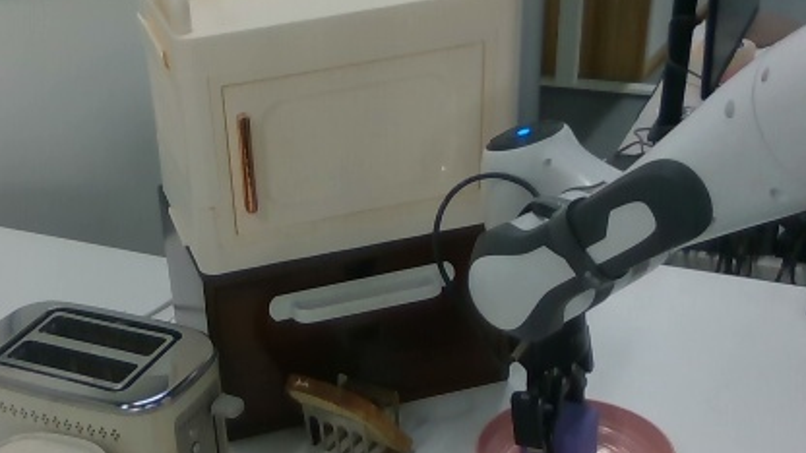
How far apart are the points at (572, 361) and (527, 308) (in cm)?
20.8
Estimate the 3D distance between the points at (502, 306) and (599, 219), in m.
0.13
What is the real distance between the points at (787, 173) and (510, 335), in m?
0.41
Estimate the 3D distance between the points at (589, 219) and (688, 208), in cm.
8.1
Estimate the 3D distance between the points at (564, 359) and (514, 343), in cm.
5.0
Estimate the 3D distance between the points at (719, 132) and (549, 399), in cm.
42.5
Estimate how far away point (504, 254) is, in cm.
94.3
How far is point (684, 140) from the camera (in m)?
0.80
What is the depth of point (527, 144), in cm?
101.3
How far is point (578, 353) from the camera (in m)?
1.13
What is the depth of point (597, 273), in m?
0.88
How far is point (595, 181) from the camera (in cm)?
98.7
